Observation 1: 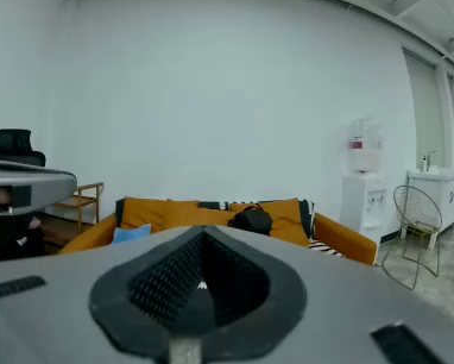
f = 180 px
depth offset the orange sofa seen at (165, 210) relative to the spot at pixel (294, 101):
-0.20 m.
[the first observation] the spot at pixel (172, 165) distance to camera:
1.29 m.
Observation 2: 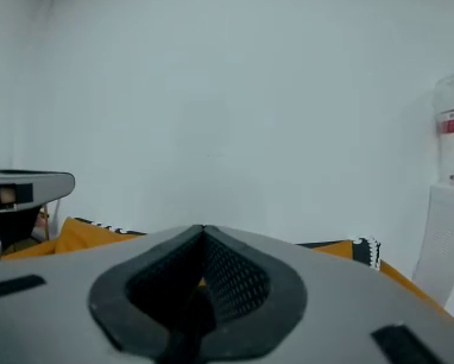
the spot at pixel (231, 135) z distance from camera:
0.70 m.
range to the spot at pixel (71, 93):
0.76 m.
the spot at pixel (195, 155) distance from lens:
0.73 m.
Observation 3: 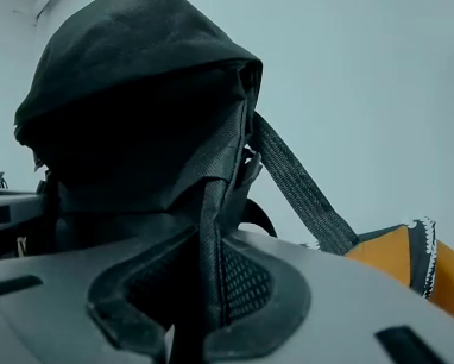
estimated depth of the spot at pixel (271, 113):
0.58 m.
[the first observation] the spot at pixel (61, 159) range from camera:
1.15 m.
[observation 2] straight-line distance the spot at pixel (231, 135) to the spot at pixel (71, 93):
1.00 m.
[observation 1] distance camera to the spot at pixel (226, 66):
1.21 m.
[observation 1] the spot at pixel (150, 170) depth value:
1.28 m.
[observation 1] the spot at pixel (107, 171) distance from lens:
1.23 m.
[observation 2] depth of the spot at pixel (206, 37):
0.64 m.
